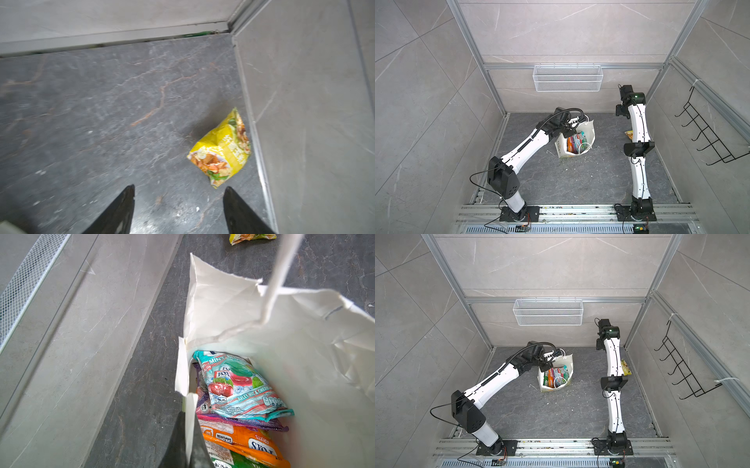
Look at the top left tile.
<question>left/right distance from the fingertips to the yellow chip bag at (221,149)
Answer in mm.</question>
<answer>88 millimetres to the right</answer>
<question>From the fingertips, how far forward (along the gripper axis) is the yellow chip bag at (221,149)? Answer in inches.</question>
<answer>approximately 5.8 inches</answer>
